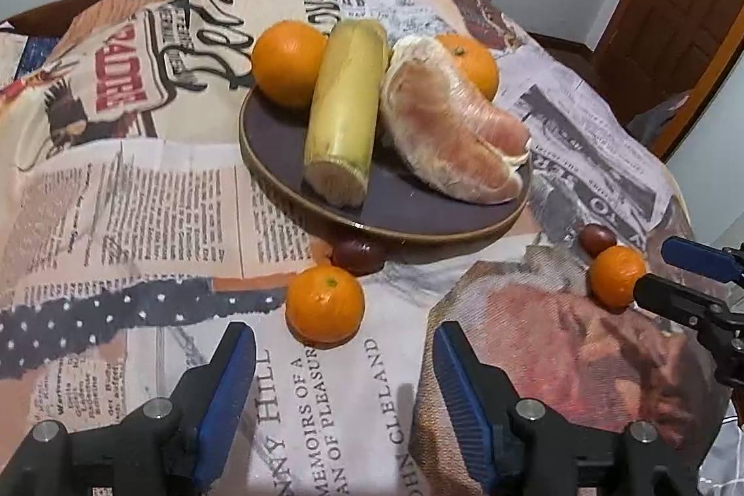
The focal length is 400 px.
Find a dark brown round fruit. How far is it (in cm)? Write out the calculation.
Location: (361, 257)
Edges: (332, 250), (384, 263)
Apparent span = √((384 − 332)² + (263 − 250)²) = 54 px
Physical span ≈ 2.7 cm
Depth = focal length × physical span ÷ apparent span = 400 × 2.7 ÷ 54 = 20.0 cm
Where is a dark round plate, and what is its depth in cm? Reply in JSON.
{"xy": [401, 207], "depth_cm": 22.3}
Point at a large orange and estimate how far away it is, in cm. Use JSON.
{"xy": [288, 50], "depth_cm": 22.7}
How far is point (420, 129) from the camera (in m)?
0.218
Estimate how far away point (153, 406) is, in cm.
7.5
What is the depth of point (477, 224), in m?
0.208
